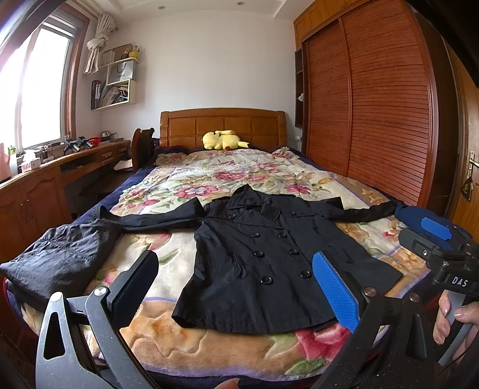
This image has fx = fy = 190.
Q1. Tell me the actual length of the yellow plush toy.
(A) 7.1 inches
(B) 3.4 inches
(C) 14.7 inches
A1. C

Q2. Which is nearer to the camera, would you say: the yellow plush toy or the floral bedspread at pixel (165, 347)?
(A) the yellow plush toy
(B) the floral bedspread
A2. B

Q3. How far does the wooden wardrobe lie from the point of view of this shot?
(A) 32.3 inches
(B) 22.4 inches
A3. A

